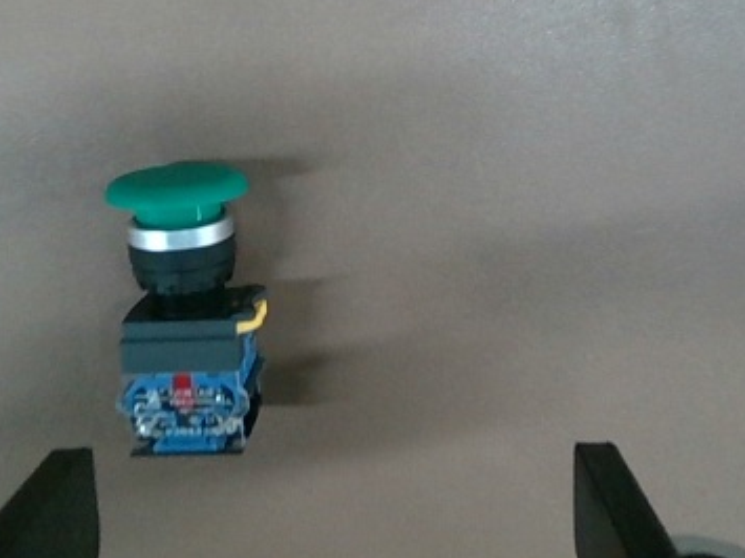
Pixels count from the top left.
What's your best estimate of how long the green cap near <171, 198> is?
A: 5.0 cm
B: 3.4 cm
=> B
